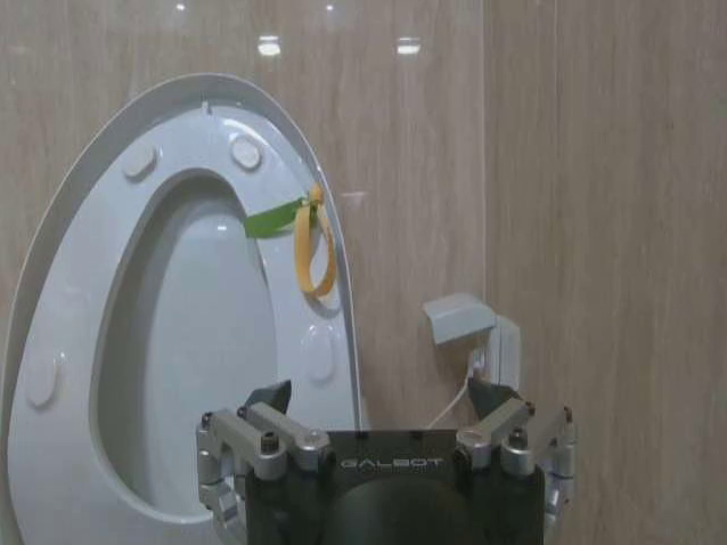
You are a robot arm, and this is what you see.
[INFO] farther from lens, pixel (488, 105) or pixel (571, 229): Pixel (488, 105)
[INFO] camera depth of pixel (620, 81): 39.6 cm
[INFO] pixel (221, 369) depth from viewpoint: 46.0 cm
[INFO] distance from camera to pixel (643, 224): 36.6 cm
